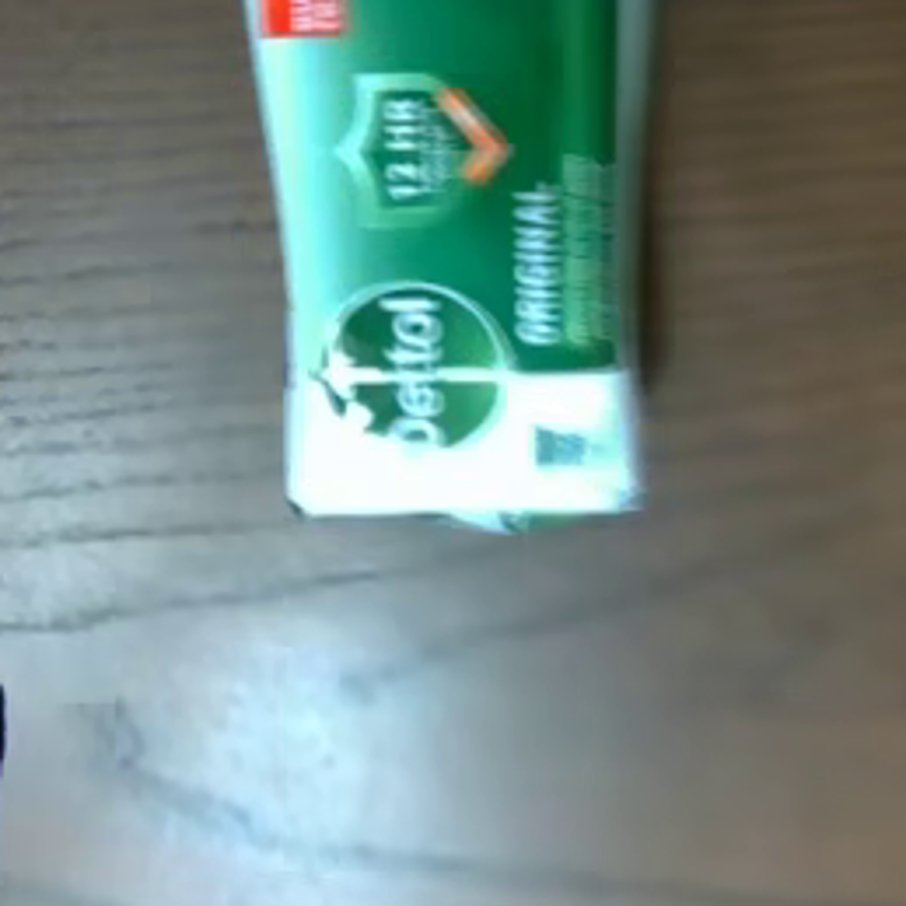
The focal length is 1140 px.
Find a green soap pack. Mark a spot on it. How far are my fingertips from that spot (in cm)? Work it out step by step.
Where the fingertips would meet: at (550, 793), depth ≈ 9.5 cm
Green soap pack: at (449, 43), depth ≈ 15.4 cm
Ahead = object depth − fingertip depth = 15.4 − 9.5 = 5.9 cm
Right of the fingertips ≈ -1.4 cm
Down from the fingertips ≈ -8.0 cm
Distance = √(ahead² + right² + down²) = √(5.9² + (-1.4)² + (-8.0)²) = 10.0 cm
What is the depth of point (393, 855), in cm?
23.0
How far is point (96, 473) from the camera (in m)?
0.204
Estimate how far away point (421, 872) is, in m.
0.231
